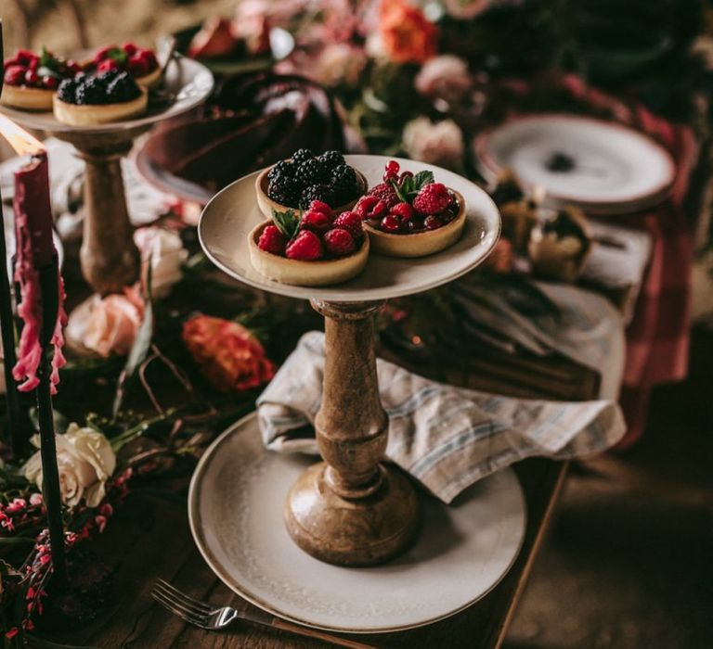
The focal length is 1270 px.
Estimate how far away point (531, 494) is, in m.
1.08
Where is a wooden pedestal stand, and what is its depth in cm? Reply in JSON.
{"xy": [351, 400], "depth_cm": 94.6}
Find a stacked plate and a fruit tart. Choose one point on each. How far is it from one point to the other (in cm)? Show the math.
Stacked plate: at (580, 162), depth ≈ 162.4 cm
Fruit tart: at (309, 246), depth ≈ 84.0 cm
Difference across the image ≈ 35.3 cm
Depth difference = 162.4 − 84.0 = 78.4 cm
Distance = √(difference across the image² + depth difference²) = √(35.3² + 78.4²) = 86.0 cm
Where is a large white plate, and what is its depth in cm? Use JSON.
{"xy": [342, 591], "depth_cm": 96.4}
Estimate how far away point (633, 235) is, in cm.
146.7
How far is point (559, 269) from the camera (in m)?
1.33
